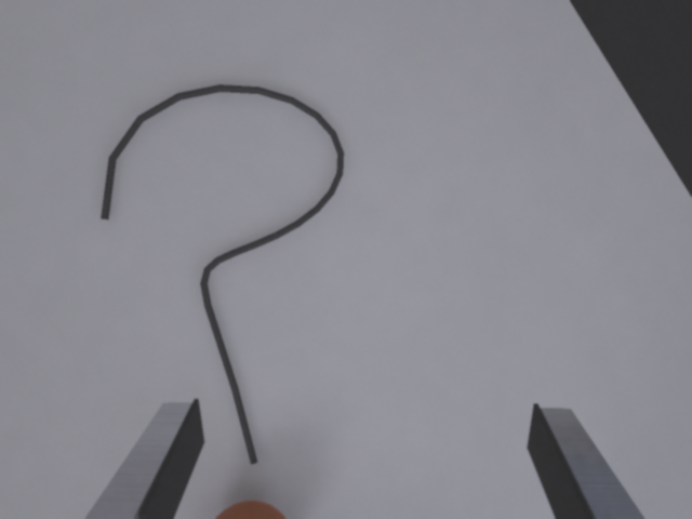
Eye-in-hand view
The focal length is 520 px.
What's the horizontal offset of the spot at (573, 193) from the tool tip in this view? (Unit: cm)
Right: 12.0 cm
Calculate the end-effector-frame translation, excluding approach, that aligns the gripper with the spot at (105, 12). (Unit: cm)
Left: 13.0 cm, up: 8.9 cm
State whether the spot at (572, 58) appears left or right of the gripper.
Right
